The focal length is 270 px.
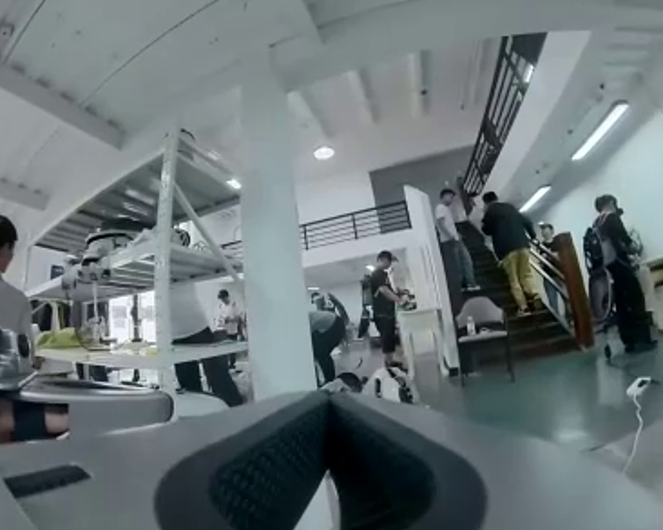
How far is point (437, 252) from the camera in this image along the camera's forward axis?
264.7 centimetres

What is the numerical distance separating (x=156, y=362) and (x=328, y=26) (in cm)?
186.4

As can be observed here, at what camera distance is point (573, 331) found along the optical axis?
2.14 metres

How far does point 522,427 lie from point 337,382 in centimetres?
104.6

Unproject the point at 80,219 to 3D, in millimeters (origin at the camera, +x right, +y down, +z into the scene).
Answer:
(-1433, -242, 1226)

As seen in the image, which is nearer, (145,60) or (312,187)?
(145,60)

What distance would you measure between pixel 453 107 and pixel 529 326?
5.31 m

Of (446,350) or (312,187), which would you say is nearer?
(446,350)

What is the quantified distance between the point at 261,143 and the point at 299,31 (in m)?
0.79

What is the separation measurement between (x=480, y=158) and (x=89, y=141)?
5418mm

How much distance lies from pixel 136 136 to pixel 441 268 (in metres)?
2.91

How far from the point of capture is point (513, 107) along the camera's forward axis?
8.857 feet

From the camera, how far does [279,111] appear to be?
53.77 inches

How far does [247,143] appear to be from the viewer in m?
1.28

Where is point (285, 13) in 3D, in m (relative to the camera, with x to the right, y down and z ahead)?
(-0.262, -1.397, 1.168)

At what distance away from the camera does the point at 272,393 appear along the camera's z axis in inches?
42.36

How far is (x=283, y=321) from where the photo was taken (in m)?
1.15

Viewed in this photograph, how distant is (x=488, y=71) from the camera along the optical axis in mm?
4241

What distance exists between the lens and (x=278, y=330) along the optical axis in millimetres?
1126

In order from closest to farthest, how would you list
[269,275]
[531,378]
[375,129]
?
1. [269,275]
2. [531,378]
3. [375,129]

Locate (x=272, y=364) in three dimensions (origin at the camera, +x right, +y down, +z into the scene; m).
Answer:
(-0.244, 0.416, 1.094)

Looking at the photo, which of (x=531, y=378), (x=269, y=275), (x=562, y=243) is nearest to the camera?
(x=269, y=275)

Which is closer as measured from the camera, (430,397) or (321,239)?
(430,397)
